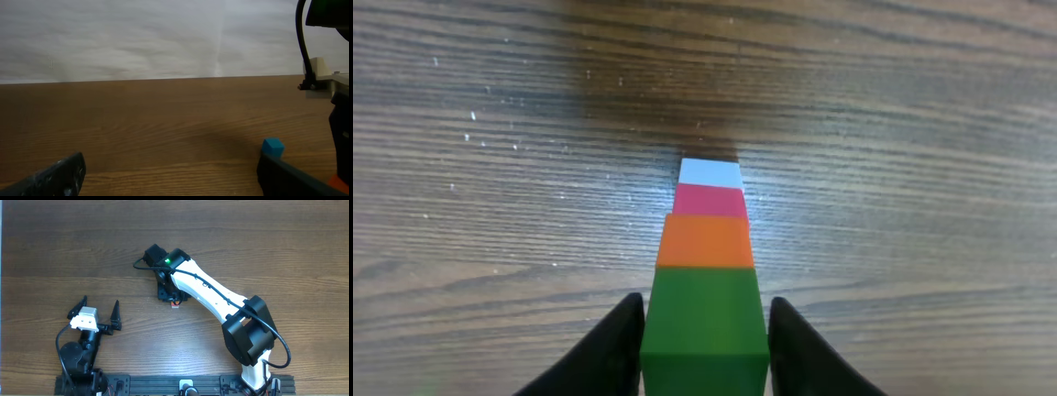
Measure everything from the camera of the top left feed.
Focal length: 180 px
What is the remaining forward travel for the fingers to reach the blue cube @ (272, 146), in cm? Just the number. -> 18.8
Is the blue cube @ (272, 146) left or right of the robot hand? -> right
